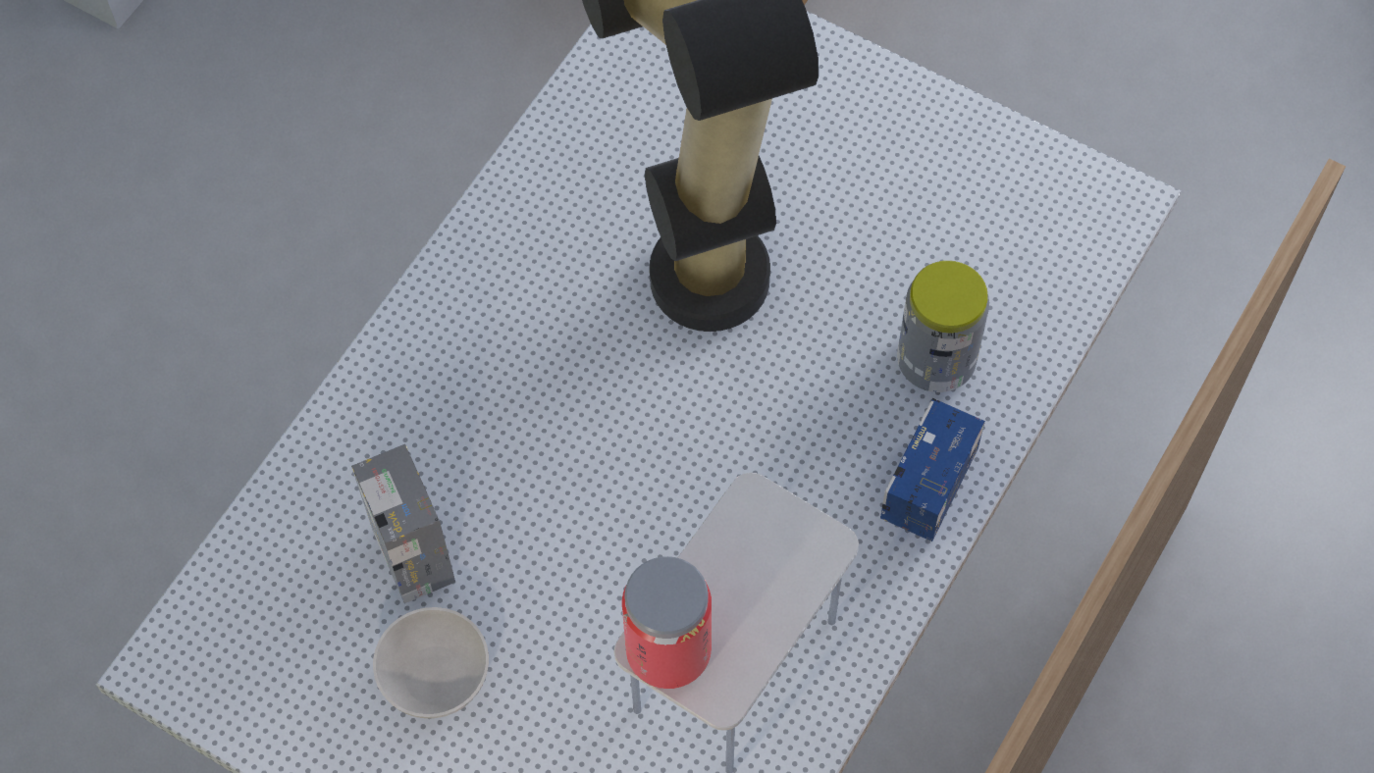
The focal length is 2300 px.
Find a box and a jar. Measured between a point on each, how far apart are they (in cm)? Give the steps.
Box: pixel (931, 469), depth ~ 244.2 cm
Jar: pixel (667, 622), depth ~ 207.6 cm
Gap across the image ~ 30.4 cm
Depth gap = 244.2 - 207.6 = 36.6 cm
Total distance = sqrt(gap across the image**2 + depth gap**2) = sqrt(30.4**2 + 36.6**2) = 47.6 cm
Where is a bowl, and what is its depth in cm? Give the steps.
Position in the image: (431, 662)
Edges: (373, 663), (488, 663)
Span in the image = 488 - 373 = 115 px
Real span ~ 11.9 cm
Distance = focal length * real span / span in the image = 2300 * 11.9 / 115 = 238.0 cm
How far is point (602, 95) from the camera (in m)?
2.742
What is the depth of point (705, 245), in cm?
244.4
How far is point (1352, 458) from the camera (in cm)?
335.5
